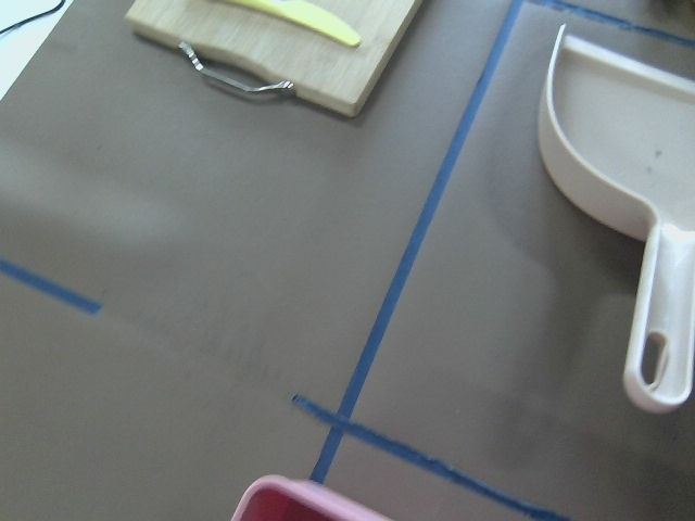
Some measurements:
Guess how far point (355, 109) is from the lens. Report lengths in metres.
0.426
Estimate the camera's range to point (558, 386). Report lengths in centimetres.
35.3
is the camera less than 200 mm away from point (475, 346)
no
